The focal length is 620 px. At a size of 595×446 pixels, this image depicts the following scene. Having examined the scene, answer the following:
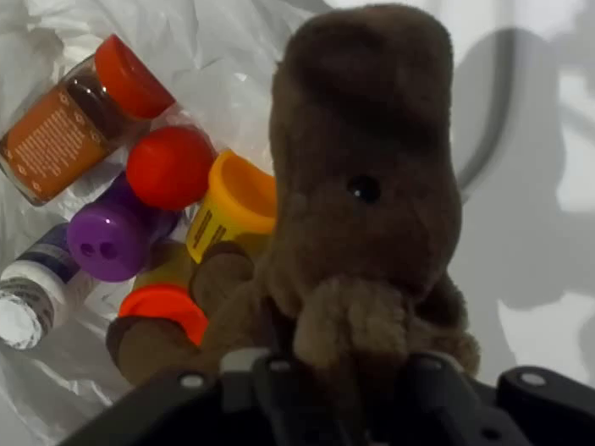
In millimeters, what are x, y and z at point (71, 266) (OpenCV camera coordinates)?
(-130, 25, 344)

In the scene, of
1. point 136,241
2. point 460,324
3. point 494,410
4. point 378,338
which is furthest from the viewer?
point 136,241

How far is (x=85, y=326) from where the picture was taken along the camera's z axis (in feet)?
1.29

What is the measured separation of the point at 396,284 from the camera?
138 mm

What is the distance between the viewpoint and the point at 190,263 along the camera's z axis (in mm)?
331

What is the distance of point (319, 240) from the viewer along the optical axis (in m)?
0.14

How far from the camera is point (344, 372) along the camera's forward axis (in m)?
0.13

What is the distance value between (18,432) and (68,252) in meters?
0.29

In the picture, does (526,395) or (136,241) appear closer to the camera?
(526,395)

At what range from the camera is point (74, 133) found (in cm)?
30.2

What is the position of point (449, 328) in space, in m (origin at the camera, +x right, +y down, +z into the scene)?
(0.034, 0.024, 0.148)

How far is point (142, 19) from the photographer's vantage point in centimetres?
28.2

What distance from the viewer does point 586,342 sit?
34.2 cm

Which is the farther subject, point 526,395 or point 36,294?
point 36,294

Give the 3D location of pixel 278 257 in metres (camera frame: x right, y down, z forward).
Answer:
(-0.005, 0.008, 0.144)

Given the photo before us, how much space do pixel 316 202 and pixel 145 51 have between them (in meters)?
0.19

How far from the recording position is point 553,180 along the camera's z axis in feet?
1.00

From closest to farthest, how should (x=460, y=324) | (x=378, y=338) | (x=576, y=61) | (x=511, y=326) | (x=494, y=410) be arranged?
(x=494, y=410)
(x=378, y=338)
(x=460, y=324)
(x=576, y=61)
(x=511, y=326)

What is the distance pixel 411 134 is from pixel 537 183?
0.618 ft

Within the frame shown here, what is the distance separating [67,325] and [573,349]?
0.953ft

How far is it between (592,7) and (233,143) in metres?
0.16

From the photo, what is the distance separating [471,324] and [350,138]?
242 millimetres

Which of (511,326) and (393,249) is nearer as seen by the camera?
(393,249)
